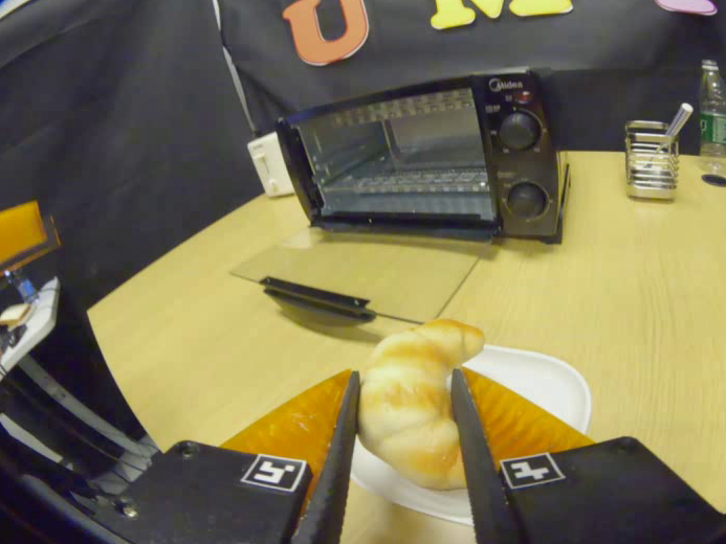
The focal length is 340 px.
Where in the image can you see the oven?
(426, 158)

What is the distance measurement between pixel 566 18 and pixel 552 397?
79.6 centimetres

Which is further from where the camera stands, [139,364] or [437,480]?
[139,364]

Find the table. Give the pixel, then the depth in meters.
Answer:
[674,311], 0.177 meters

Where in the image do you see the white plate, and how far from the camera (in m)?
(547, 384), 0.178 m

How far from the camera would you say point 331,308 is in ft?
0.953

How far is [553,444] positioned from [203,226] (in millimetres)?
1160

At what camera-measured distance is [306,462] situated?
0.242ft

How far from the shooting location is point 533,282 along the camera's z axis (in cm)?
27.2

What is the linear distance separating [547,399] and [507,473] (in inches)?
5.36

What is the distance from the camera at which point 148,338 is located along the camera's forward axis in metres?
0.386

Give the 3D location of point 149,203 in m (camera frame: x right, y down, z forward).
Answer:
(-0.753, -0.245, 0.976)

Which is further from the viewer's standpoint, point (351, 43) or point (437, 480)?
point (351, 43)

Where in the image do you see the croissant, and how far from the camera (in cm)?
(411,405), 11.8 cm

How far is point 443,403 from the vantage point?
0.123 m

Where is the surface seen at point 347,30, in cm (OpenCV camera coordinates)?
(-6.9, -74.4, 69.9)

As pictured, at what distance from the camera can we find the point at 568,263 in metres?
0.277

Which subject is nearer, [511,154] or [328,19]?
[511,154]

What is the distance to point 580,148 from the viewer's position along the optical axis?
586 mm

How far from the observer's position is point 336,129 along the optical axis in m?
0.439

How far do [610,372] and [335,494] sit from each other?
194 mm
